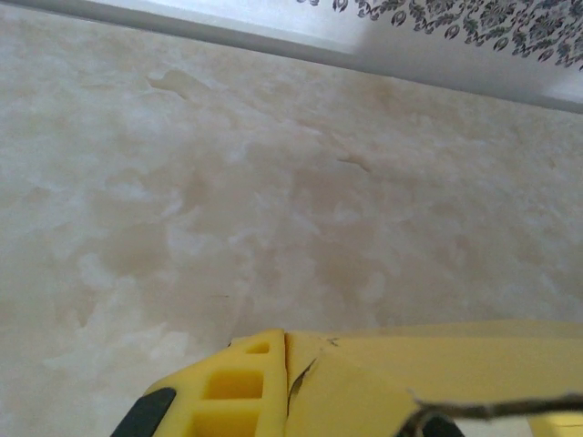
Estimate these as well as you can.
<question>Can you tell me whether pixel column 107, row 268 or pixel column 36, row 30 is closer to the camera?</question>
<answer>When pixel column 107, row 268 and pixel column 36, row 30 are compared by distance to the camera, the closer is pixel column 107, row 268.</answer>
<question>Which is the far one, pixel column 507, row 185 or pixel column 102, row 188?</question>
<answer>Between pixel column 507, row 185 and pixel column 102, row 188, the more distant from the lens is pixel column 507, row 185.</answer>
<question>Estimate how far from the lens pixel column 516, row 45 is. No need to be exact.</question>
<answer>The z-distance from the camera to pixel column 516, row 45 is 37 centimeters.</answer>
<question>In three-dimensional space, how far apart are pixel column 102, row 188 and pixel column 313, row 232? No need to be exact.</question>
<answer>As the crow flies, pixel column 102, row 188 to pixel column 313, row 232 is 14 centimeters.</answer>
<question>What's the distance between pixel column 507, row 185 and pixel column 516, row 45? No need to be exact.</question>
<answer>The straight-line distance between pixel column 507, row 185 and pixel column 516, row 45 is 16 centimeters.</answer>
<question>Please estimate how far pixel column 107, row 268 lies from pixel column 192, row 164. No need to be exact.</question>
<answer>Between pixel column 107, row 268 and pixel column 192, row 164, the distance is 9 centimeters.</answer>
